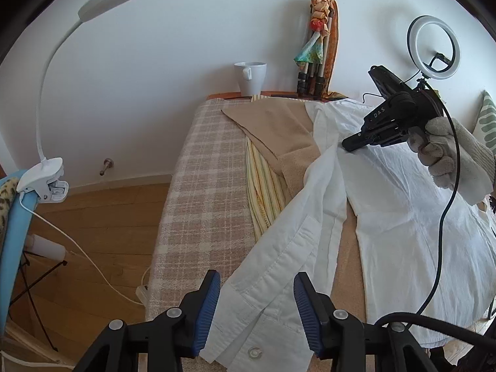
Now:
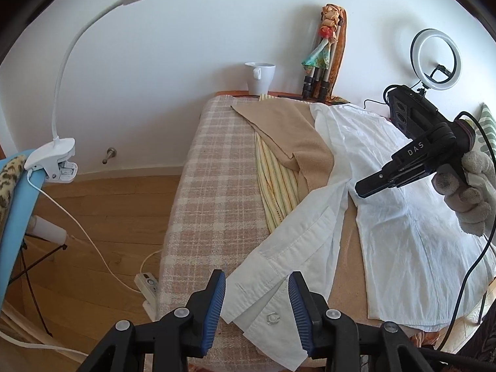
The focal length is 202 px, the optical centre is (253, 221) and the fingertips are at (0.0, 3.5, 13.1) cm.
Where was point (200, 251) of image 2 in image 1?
[185, 274]
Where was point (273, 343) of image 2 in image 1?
out of view
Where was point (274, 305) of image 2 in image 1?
[255, 340]
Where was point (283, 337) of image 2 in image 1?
[268, 371]
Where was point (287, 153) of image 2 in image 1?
[279, 158]
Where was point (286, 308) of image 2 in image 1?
[268, 341]
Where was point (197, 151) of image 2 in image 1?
[185, 163]
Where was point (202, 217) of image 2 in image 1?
[188, 236]
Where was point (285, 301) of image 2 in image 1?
[265, 334]
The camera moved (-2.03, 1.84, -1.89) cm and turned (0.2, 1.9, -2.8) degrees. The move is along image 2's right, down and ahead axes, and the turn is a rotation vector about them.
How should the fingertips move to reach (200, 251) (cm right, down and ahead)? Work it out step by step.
Match in image 1: (185, 274)
Lens distortion: too large to triangulate
Estimated depth ~ 20.3 cm
Right of the camera ~ -5.6 cm
Down from the camera ~ 3.1 cm
From the fingertips = (right, down, depth) - fingertips = (-5.6, 3.1, 20.3) - (0.0, 3.5, 13.1) = (-5.6, -0.4, 7.2) cm
Between the fingers? no
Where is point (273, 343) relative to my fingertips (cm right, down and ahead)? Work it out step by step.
Match in image 1: out of view, so can't triangulate
Estimated depth ~ 14.0 cm
Right of the camera ~ 1.5 cm
Down from the camera ~ 9.8 cm
From the fingertips = (right, down, depth) - fingertips = (1.5, 9.8, 14.0) - (0.0, 3.5, 13.1) = (1.5, 6.3, 0.9) cm
Between the fingers? no
